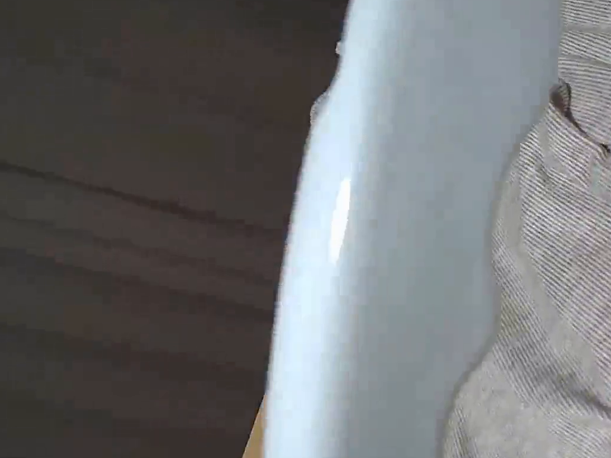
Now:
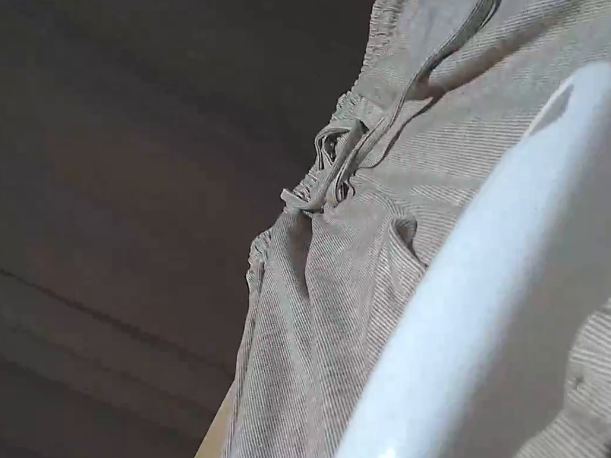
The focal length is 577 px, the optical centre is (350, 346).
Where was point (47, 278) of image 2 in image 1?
[89, 172]
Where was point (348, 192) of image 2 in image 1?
hidden
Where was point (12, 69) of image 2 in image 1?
out of view
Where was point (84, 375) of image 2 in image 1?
[147, 264]
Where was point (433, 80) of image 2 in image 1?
out of view
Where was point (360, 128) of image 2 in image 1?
out of view
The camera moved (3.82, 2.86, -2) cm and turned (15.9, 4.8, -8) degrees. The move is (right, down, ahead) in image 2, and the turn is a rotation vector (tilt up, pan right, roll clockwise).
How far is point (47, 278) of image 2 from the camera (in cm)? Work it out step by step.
In image 1: (89, 172)
Lens distortion: too large to triangulate
Estimated depth ≈ 105.0 cm
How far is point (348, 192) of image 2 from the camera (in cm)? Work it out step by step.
In image 1: hidden, so can't triangulate
Estimated depth ≈ 38.0 cm
